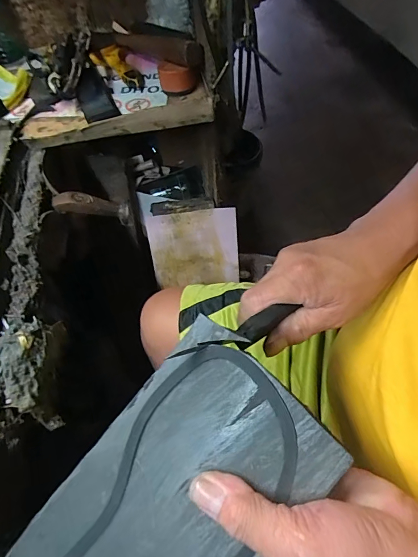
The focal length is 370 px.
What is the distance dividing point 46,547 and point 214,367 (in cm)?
16.0

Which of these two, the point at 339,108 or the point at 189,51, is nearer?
the point at 189,51

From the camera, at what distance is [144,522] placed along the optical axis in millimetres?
231

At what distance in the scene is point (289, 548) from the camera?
18.3 cm

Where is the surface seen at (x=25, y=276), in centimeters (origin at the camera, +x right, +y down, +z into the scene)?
(-19.9, -0.2, 41.1)

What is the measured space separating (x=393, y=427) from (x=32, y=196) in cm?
47.5

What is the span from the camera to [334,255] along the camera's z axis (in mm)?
286

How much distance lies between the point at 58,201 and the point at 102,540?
0.411m

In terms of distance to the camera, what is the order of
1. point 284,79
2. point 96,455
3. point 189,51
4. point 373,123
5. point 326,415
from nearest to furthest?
point 96,455
point 326,415
point 189,51
point 284,79
point 373,123

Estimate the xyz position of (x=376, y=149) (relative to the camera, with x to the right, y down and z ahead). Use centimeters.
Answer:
(91.6, -70.7, 203.4)

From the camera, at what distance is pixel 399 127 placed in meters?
2.035

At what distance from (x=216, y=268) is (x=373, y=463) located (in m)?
0.540

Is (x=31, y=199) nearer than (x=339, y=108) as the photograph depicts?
Yes

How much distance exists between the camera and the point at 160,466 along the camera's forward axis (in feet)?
0.772

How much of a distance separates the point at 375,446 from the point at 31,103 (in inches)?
25.46

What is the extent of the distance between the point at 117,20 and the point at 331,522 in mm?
800

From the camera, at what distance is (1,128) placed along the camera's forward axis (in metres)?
0.513

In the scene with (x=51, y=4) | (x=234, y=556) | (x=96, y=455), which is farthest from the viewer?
(x=51, y=4)

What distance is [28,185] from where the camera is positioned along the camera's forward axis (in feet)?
1.654

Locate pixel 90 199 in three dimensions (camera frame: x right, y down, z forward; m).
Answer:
(-0.165, -0.109, 0.524)

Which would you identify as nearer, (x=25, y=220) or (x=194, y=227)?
(x=25, y=220)

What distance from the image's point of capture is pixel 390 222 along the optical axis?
0.315m

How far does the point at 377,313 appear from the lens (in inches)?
12.10
